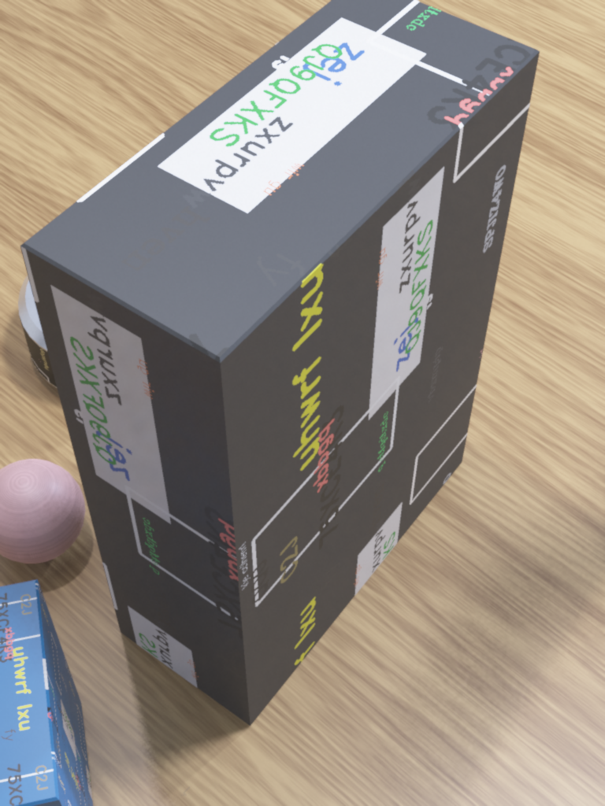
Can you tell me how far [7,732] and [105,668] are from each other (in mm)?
118

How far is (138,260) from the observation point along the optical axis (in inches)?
11.65

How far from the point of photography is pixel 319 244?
0.983 feet

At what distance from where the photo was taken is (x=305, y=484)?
14.38 inches

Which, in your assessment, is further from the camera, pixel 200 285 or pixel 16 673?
pixel 16 673

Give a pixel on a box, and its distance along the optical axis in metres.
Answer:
(283,330), 0.297 metres

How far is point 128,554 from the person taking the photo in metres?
0.403

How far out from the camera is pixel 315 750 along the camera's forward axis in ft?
1.442

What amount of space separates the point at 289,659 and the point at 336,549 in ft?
0.169

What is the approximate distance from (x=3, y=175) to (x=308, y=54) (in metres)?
0.335

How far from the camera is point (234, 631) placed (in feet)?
1.274

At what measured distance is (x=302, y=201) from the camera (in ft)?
1.016

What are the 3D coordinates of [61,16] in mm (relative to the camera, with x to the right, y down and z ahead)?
(-152, -243, 734)

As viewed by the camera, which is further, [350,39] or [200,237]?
[350,39]

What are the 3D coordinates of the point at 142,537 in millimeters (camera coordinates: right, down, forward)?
(-53, 44, 384)

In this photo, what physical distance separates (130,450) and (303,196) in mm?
92

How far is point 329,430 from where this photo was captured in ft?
1.182

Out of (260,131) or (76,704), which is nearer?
(260,131)
